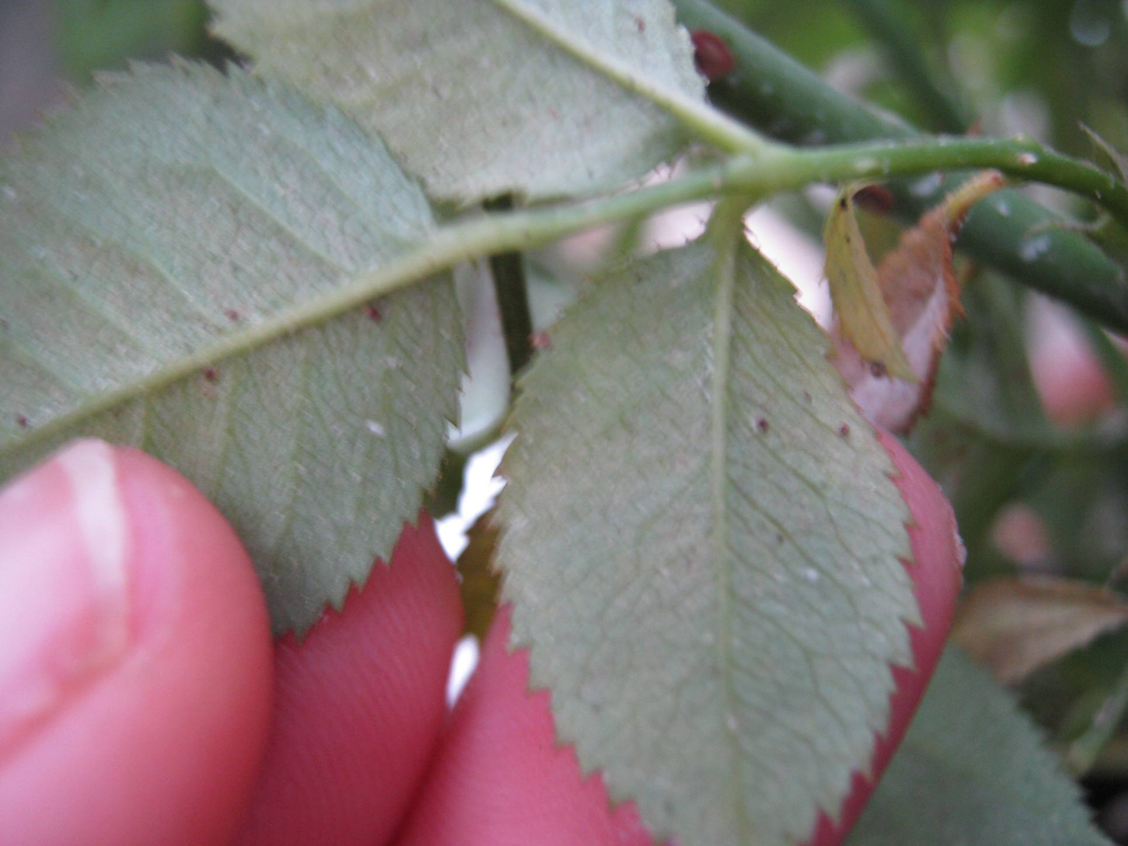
Q1. need width of the small leaflet at 906,310
(Unit: cm)
A1. 0.7

Q2. What's the as-the-crow-flies distance from the green leaf at 861,292 to the green stem at 512,298? (Unit: cm)
A2. 2.1

Q3. need width of the green stem at 512,298
(Unit: cm)
A3. 0.2

Q4. i need the depth for the green stem at 512,298
(Unit: cm)
A4. 8.4

